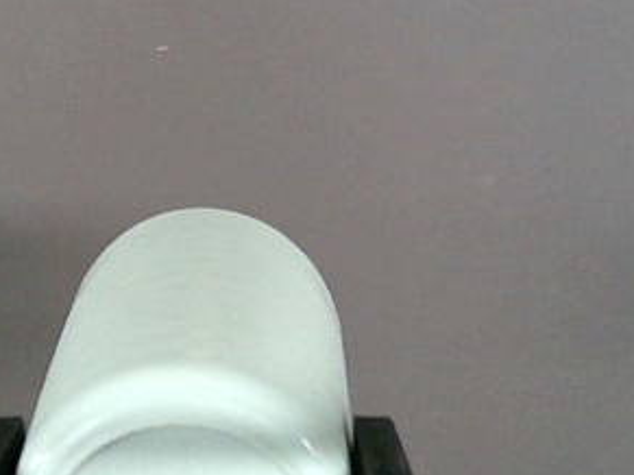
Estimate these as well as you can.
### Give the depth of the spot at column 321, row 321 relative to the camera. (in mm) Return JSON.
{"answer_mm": 172}

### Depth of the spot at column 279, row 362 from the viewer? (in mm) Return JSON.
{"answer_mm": 140}

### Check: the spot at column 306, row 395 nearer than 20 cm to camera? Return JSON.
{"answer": true}

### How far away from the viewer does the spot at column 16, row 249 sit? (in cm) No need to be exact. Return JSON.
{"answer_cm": 52}

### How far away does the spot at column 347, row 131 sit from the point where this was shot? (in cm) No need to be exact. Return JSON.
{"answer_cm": 51}

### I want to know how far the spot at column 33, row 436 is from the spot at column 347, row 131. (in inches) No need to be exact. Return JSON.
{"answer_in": 16}

